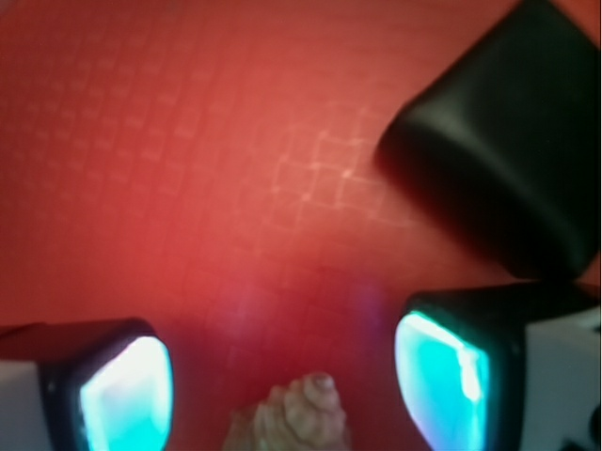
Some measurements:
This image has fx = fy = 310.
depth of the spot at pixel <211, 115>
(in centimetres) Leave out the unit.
8.5
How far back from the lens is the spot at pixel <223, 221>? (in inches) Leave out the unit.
3.3
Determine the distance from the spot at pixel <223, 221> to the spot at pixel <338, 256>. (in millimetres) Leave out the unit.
32
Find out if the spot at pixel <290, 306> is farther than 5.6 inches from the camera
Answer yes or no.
No.
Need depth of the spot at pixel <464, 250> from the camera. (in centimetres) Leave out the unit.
7.6
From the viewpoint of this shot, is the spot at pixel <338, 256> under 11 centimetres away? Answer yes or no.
Yes.
